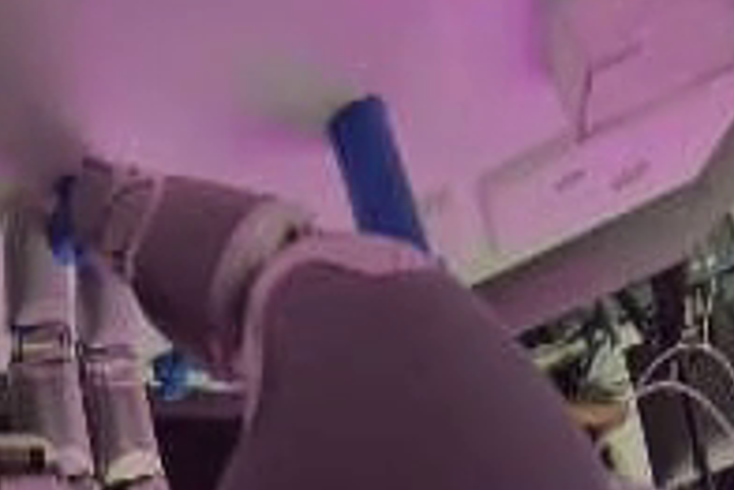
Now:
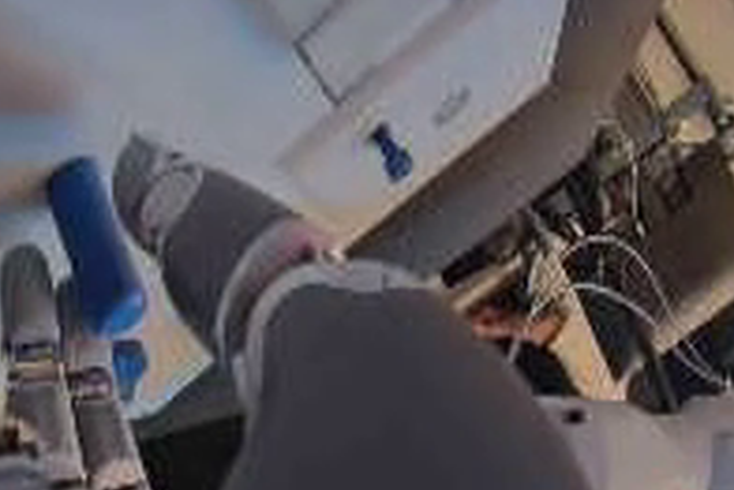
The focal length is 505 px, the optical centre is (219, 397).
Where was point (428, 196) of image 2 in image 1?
[556, 256]
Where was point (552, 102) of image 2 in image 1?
[683, 200]
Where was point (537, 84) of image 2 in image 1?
[687, 177]
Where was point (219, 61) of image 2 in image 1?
[499, 60]
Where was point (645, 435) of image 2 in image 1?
out of view
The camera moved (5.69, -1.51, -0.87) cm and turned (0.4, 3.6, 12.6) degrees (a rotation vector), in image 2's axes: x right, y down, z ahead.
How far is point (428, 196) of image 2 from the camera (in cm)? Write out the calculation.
In image 1: (556, 256)
Lens distortion: too large to triangulate
Depth by eye ≈ 35.6 cm
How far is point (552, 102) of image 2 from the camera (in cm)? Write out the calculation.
In image 1: (683, 200)
Lens distortion: too large to triangulate
Depth by eye ≈ 32.7 cm
